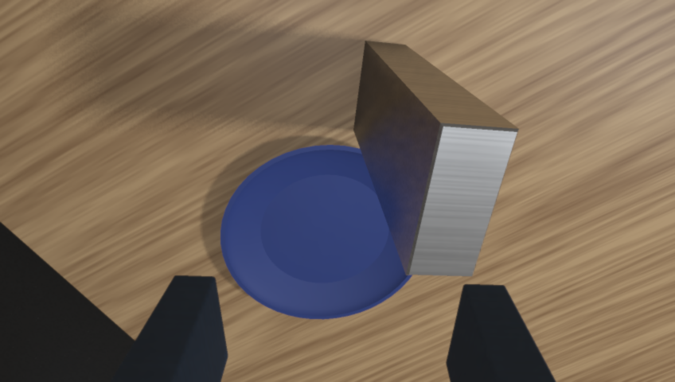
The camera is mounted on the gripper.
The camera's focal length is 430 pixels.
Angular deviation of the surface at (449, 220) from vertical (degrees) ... 90°
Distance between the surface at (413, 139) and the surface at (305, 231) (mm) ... 172 mm
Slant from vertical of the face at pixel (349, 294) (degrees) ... 66°
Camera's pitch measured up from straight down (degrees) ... 29°
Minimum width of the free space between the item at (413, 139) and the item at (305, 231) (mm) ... 6 mm
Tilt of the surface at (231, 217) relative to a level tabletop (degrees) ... 37°
